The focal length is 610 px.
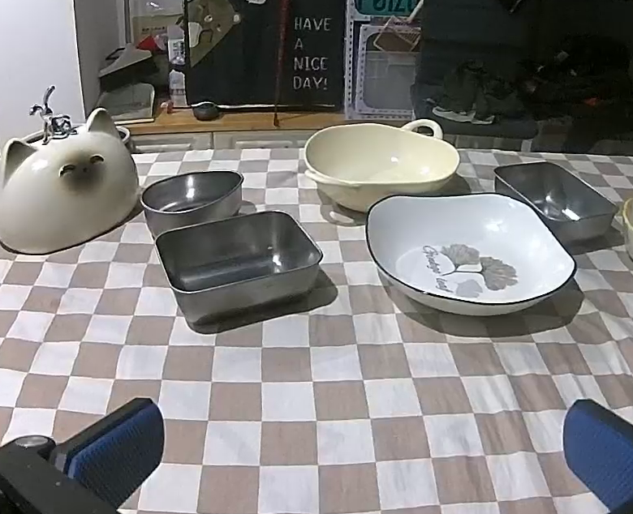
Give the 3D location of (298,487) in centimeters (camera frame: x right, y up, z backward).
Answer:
(-1.3, -14.4, -36.1)

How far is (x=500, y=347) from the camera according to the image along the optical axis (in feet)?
1.554

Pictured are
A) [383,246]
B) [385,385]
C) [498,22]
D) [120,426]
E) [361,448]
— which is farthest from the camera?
[498,22]

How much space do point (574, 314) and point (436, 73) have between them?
1.669 meters

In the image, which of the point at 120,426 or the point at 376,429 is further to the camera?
the point at 376,429

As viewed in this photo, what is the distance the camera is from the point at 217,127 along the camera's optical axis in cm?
224.0

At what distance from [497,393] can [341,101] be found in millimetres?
1956

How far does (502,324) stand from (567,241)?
161 mm

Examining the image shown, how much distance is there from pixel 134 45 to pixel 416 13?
47.53 inches

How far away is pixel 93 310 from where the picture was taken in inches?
19.99

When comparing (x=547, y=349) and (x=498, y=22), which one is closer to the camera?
(x=547, y=349)

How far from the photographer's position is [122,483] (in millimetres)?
116

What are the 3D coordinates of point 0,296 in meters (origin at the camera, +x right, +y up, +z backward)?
(-0.301, -0.036, -0.520)

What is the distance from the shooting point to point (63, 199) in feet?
1.864

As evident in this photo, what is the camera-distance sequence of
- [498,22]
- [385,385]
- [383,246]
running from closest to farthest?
[385,385]
[383,246]
[498,22]

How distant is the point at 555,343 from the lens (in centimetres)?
47.6

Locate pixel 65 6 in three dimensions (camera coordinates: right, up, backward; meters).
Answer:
(-0.918, 0.896, -1.922)

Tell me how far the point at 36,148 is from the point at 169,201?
15.4 centimetres

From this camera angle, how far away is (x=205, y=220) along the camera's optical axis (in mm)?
589

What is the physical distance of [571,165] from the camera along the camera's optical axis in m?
0.780

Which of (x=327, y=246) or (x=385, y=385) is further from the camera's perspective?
(x=327, y=246)

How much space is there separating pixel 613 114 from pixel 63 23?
6.474 ft

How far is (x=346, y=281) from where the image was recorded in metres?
0.549
